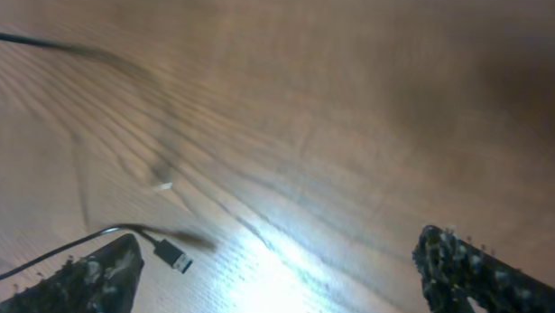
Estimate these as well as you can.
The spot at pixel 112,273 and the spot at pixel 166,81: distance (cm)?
Just about 22.6 centimetres.

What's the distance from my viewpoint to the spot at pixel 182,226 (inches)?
Maybe 10.3 inches.

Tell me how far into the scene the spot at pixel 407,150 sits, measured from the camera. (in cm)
About 19.5 centimetres.

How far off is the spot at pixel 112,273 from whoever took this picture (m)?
It's roughly 0.080 metres from the lens.

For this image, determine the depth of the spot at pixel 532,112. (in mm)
Roughly 170 millimetres.

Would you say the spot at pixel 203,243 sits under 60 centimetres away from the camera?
Yes

